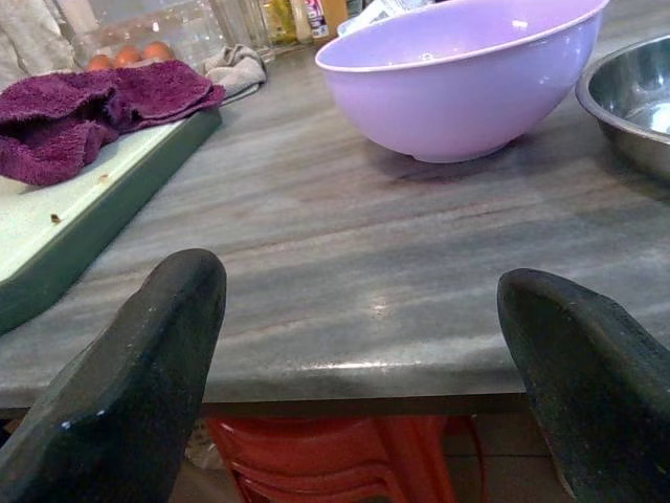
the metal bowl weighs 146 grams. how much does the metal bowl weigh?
the metal bowl weighs 146 grams.

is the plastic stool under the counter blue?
no, it's red

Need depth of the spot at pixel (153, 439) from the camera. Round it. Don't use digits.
six centimetres

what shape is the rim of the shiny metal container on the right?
its rim is round.

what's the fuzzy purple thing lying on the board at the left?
a cloth or towel

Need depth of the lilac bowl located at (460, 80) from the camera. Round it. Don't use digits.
seventeen centimetres

